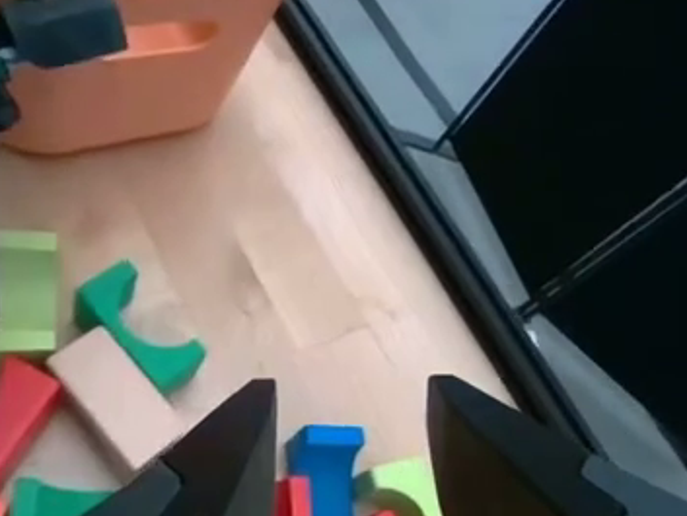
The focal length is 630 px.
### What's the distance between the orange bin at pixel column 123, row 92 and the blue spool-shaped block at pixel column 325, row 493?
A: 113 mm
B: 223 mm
B

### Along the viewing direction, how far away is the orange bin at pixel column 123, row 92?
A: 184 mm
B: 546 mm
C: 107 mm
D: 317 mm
D

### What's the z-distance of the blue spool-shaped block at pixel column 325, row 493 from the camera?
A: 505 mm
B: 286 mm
B

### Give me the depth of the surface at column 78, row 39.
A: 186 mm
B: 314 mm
A

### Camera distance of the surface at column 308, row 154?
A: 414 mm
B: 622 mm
A

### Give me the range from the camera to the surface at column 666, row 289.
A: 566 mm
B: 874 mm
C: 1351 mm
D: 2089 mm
C

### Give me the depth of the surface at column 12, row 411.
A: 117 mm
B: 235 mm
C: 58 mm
B

